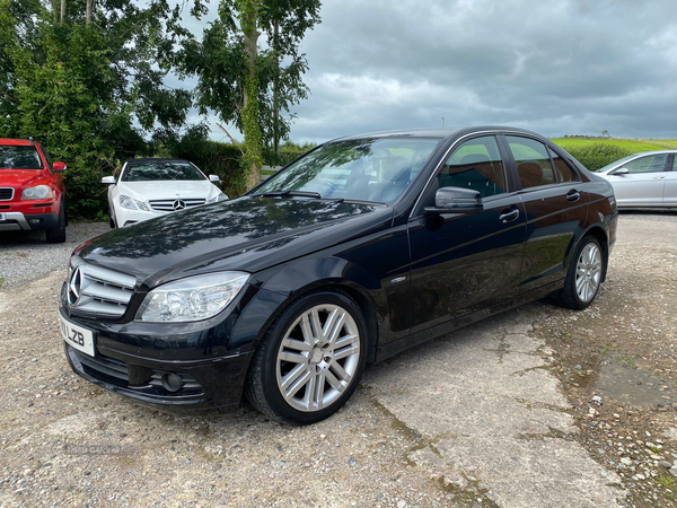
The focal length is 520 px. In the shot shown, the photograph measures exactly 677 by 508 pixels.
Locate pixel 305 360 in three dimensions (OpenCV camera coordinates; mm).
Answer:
(-168, 539, 2633)

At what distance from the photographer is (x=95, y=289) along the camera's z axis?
2.65 meters

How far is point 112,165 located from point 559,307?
11.0 meters

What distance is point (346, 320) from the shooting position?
9.11 ft

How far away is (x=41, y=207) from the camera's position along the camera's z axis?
795 centimetres

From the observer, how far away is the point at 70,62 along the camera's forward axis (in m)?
12.0

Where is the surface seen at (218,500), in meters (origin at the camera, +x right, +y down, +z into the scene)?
(-0.51, 1.04, 2.19)

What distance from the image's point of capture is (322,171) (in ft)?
12.6

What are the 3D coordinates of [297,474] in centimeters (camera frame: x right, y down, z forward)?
(-19, 100, 236)

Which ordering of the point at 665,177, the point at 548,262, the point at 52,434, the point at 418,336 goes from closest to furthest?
the point at 52,434
the point at 418,336
the point at 548,262
the point at 665,177

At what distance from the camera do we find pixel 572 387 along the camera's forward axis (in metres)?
3.25

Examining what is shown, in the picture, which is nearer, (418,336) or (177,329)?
(177,329)

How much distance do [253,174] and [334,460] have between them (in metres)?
13.7

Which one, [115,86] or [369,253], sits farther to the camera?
[115,86]

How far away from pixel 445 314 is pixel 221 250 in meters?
1.52

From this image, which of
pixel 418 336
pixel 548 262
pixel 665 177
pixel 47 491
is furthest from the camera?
pixel 665 177

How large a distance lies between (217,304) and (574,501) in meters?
1.74

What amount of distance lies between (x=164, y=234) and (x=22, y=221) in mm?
6085

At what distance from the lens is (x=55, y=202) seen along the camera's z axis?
26.8 feet

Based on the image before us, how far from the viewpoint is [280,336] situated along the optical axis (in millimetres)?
2488

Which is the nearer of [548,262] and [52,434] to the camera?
[52,434]

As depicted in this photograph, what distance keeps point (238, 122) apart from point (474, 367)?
14.5 m

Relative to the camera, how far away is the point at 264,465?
243cm
